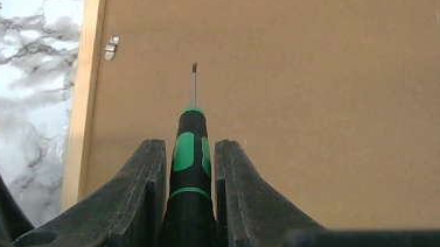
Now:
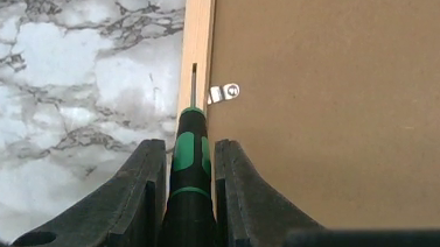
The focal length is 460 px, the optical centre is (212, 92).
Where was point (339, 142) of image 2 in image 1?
[184, 34]
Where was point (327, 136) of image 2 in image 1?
[177, 32]
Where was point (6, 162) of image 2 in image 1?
out of view
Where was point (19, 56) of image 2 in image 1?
out of view
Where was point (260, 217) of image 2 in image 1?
on the gripper
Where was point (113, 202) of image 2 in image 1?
on the gripper
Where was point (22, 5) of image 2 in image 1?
out of view
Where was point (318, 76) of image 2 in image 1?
out of view
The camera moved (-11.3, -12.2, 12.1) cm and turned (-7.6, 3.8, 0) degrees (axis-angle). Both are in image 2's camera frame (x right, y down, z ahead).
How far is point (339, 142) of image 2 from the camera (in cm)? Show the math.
In image 1: (184, 34)
Lens distortion: small
Corrected for the turn = (184, 34) rotated by (7.6, -3.8, 0) degrees = (152, -30)
Disparity in x = 152 - 339 = -187 px
Pixels from centre = 152 - 212 = -60 px
Depth = (focal length * move right - pixels from centre * move ahead) / disparity = (460 * (-11.3) - (-60) * 12.1) / (-187) = (-5198 - (-726)) / (-187) = -4472 / (-187) = 23.9 cm
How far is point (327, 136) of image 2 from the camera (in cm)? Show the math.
In image 1: (177, 32)
Lens distortion: small
Corrected for the turn = (177, 32) rotated by (7.6, -3.8, 0) degrees = (145, -32)
Disparity in x = 145 - 327 = -182 px
Pixels from centre = 145 - 212 = -67 px
Depth = (focal length * move right - pixels from centre * move ahead) / disparity = (460 * (-11.3) - (-67) * 12.1) / (-182) = (-5198 - (-810.7)) / (-182) = -4387.3 / (-182) = 24.1 cm
